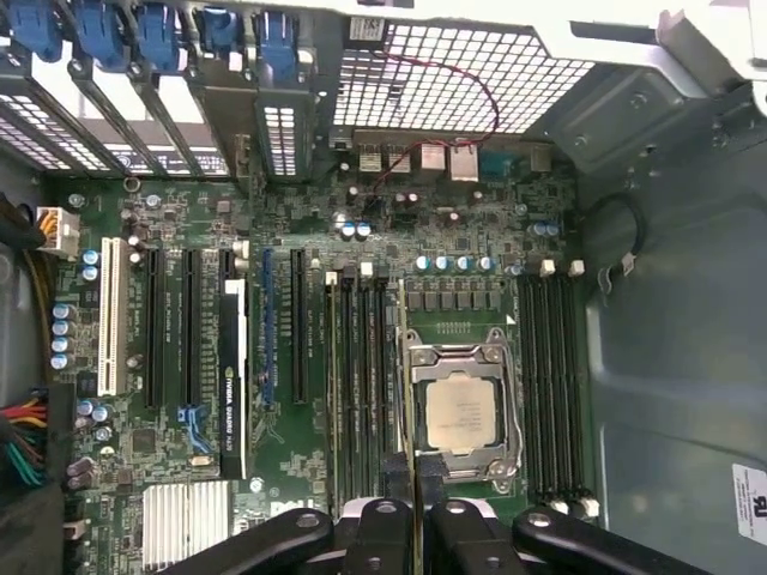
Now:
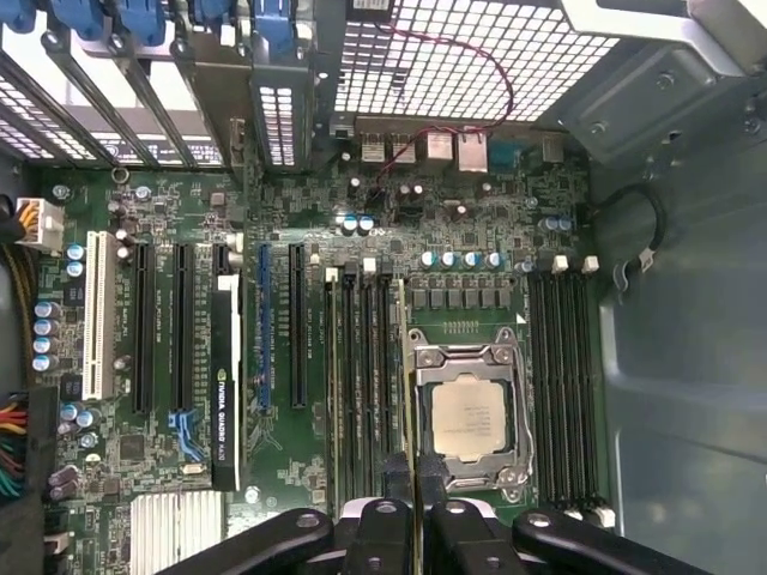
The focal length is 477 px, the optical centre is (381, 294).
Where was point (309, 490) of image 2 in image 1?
[310, 481]
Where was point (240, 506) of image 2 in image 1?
[245, 495]
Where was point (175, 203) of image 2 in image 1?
[183, 210]
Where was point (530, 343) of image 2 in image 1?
[519, 342]
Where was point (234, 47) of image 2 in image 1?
[241, 72]
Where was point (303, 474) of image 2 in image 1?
[304, 467]
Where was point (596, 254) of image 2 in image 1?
[582, 258]
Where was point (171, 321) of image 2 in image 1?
[180, 322]
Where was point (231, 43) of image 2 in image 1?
[239, 69]
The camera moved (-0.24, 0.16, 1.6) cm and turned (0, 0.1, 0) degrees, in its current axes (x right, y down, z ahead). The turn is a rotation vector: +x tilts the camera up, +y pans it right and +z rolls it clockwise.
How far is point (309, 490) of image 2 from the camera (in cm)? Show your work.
In image 1: (310, 481)
Lens distortion: small
Without the rotation = (310, 481) rotated by (0, -0.1, 0) degrees = (309, 481)
Shift in y = 481 - 490 = -9 px, too small to triangulate
Depth by eye ≈ 26.1 cm
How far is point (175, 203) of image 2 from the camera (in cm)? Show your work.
In image 1: (183, 210)
Lens distortion: small
Without the rotation = (183, 210) rotated by (0, -0.1, 0) degrees = (182, 210)
Shift in x = 182 - 175 = 7 px, too small to triangulate
Depth by eye ≈ 26.4 cm
